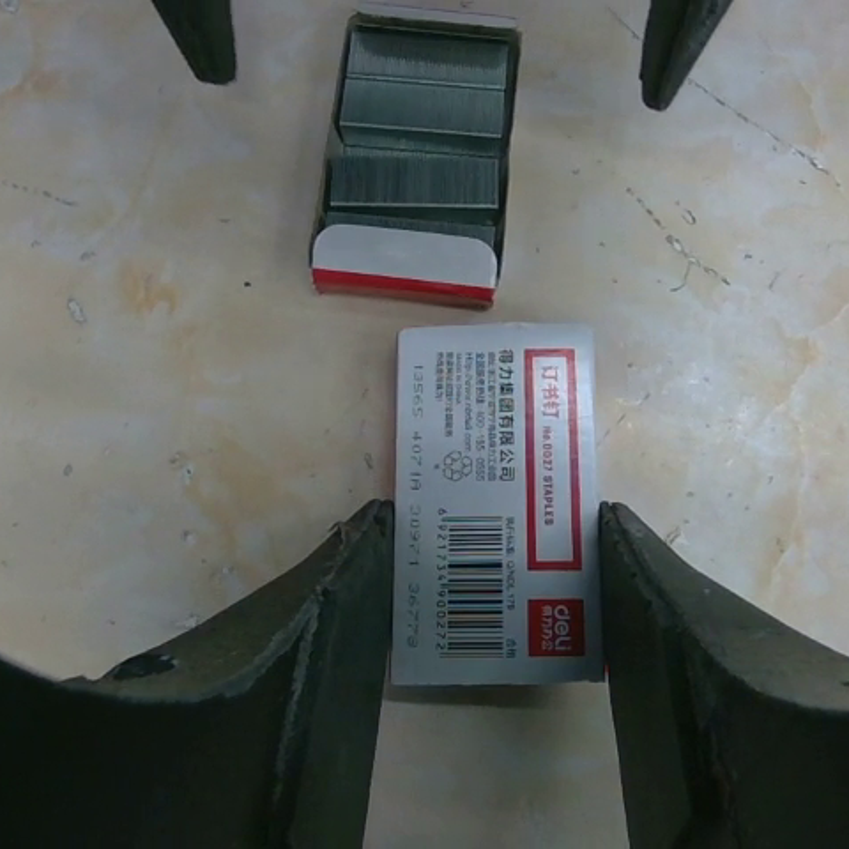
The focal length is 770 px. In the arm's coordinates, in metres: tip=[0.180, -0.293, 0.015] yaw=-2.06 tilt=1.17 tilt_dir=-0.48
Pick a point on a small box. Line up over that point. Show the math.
Small box: pixel (496, 467)
Spot straight below the gripper: (495, 523)
Error right in the image ≈ 0.000 m
Error up in the image ≈ 0.010 m
Image right, in the arm's axes = (cos(yaw), sin(yaw)) = (cos(-2.06), sin(-2.06)) = (-0.470, -0.883)
Image up, in the arm's axes = (-sin(yaw), cos(yaw)) = (0.883, -0.470)
Move = error right × image right + error up × image up = 0.000 × (-0.470, -0.883) + 0.010 × (0.883, -0.470) = (0.009, -0.005) m
New position = tip + move = (0.180, -0.293) + (0.009, -0.005) = (0.189, -0.298) m
Length of the move = √(0.009² + (-0.005)²) = 0.010 m
Lined up already (within 0.02 m)? 0.010 < 0.02, so yes
